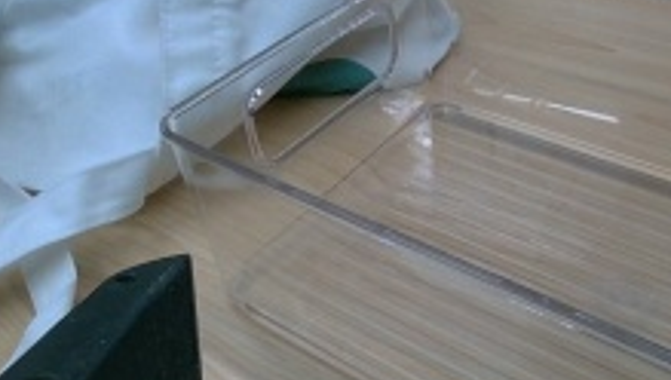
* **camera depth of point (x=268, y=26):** 0.296 metres
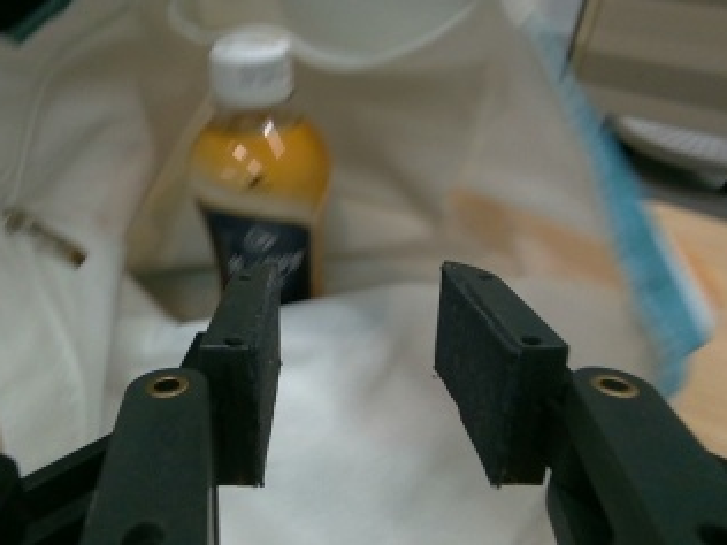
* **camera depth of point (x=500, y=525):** 0.186 metres
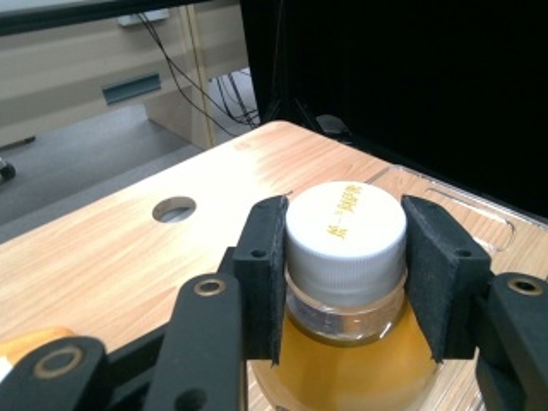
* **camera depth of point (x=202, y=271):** 0.364 metres
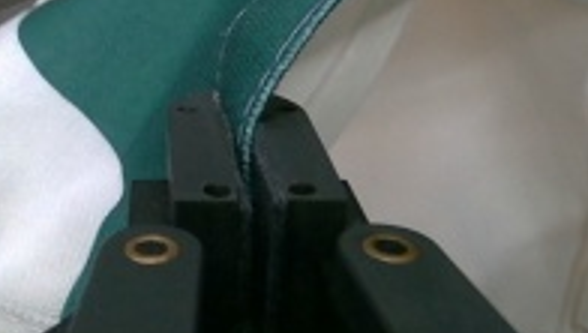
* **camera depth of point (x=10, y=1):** 1.569 metres
